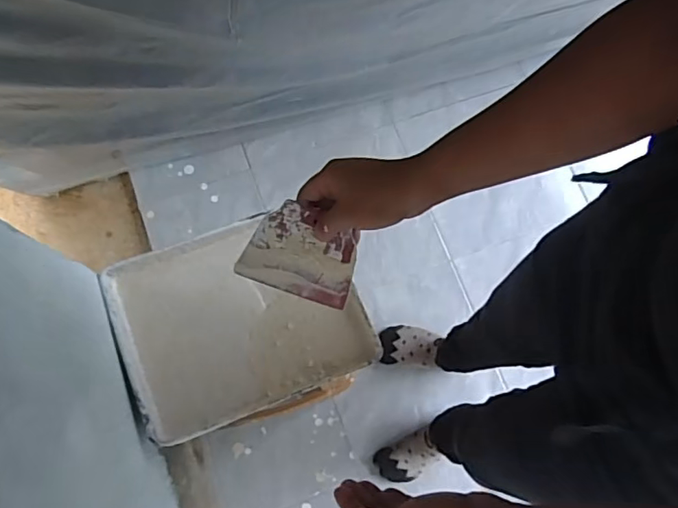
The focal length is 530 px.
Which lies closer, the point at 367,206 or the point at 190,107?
the point at 367,206

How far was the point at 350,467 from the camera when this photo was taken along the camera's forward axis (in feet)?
3.95

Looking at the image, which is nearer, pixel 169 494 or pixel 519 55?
pixel 169 494

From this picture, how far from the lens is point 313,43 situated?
90.9cm

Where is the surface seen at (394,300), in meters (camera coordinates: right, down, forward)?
(0.131, 0.112, 1.299)

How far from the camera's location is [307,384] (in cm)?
78.7

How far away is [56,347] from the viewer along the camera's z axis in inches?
21.29

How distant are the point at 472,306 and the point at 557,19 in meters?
0.68

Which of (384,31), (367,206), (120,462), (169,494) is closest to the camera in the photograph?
(367,206)

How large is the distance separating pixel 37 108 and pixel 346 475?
95.5 cm

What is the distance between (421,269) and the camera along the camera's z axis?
4.348ft

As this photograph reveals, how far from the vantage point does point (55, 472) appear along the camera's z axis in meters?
0.45

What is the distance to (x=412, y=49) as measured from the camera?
3.609 ft

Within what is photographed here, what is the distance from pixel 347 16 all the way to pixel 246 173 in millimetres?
563

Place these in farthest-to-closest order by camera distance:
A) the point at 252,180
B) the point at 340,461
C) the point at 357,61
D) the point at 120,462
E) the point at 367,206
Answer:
the point at 252,180
the point at 340,461
the point at 357,61
the point at 120,462
the point at 367,206

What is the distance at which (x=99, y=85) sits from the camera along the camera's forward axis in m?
0.77

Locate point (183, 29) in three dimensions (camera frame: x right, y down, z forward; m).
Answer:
(-0.206, -0.297, 0.695)

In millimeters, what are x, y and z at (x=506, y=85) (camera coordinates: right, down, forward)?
(440, -446, 1439)

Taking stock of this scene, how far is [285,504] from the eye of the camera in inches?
46.41

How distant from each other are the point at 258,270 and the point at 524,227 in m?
0.96

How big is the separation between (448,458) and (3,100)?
1.05 metres

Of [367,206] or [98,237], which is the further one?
[98,237]

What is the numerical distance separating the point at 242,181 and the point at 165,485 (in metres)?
0.76
